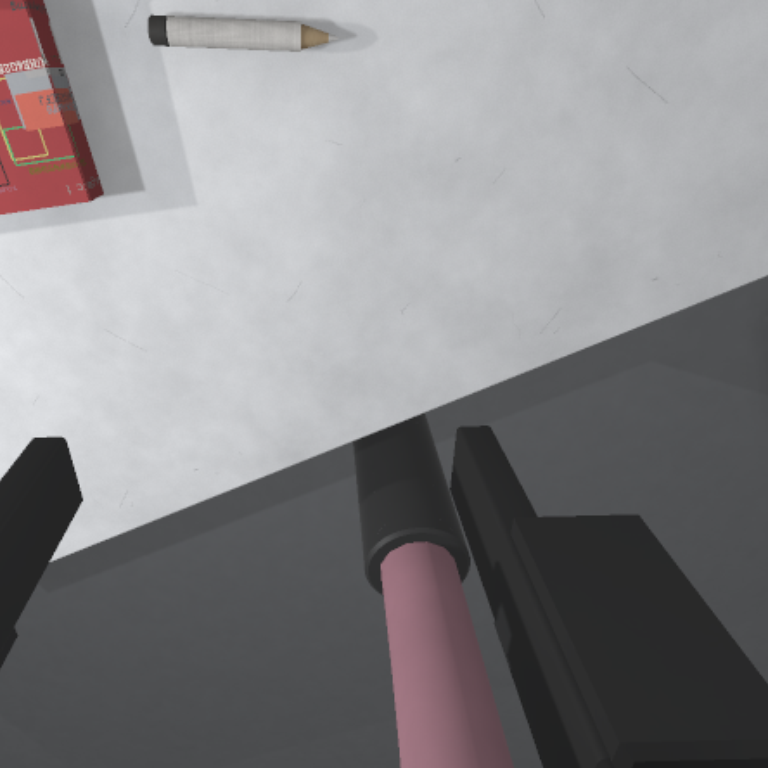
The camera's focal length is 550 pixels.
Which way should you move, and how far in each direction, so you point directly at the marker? 0.031 m left / 0.084 m up
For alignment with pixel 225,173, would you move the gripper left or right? Left
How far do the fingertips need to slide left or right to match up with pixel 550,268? 0.166 m right
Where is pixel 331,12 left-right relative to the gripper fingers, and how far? 0.020 m right
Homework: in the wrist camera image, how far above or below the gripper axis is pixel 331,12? 0.094 m up
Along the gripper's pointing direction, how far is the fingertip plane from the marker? About 0.257 m
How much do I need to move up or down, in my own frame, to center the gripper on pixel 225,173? 0.012 m up
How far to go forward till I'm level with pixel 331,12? About 0.270 m
